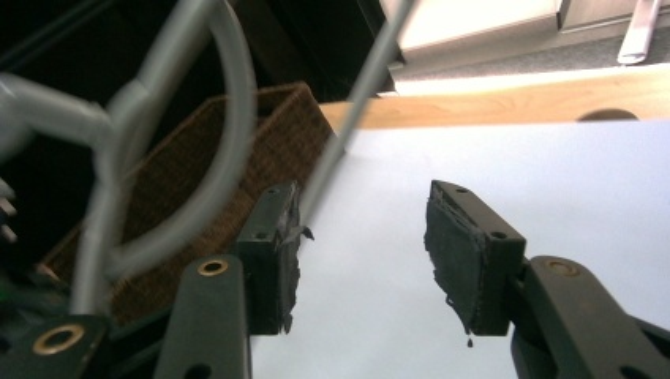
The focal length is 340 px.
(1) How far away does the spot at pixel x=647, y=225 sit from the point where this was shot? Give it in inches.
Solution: Roughly 9.3 inches.
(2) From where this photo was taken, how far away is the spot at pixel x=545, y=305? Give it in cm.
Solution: The depth is 6.0 centimeters.
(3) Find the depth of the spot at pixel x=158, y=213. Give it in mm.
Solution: Approximately 558 millimeters.
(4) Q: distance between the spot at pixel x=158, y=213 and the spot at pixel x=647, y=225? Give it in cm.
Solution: I get 59.7 centimeters.
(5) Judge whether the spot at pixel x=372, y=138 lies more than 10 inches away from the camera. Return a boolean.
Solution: true
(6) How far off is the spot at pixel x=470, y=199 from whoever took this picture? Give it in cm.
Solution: Approximately 9.0 centimeters.
